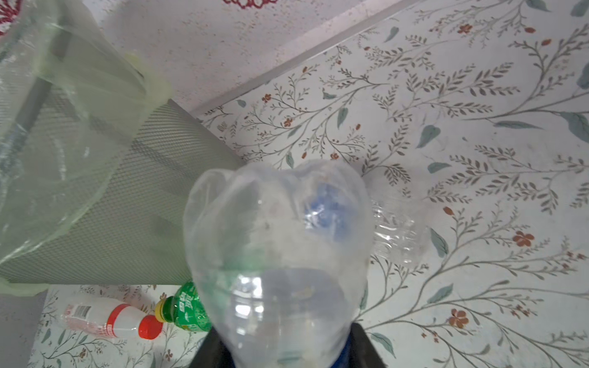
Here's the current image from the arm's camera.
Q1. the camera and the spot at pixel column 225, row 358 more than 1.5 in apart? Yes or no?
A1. yes

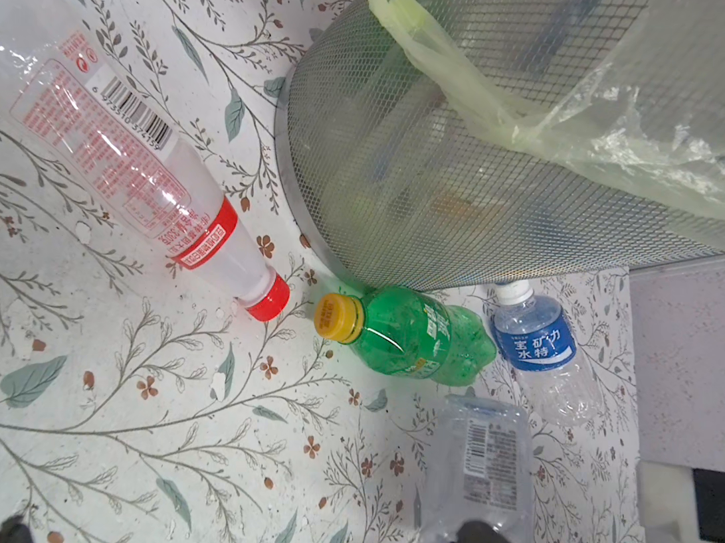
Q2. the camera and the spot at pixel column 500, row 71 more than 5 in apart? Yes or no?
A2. yes

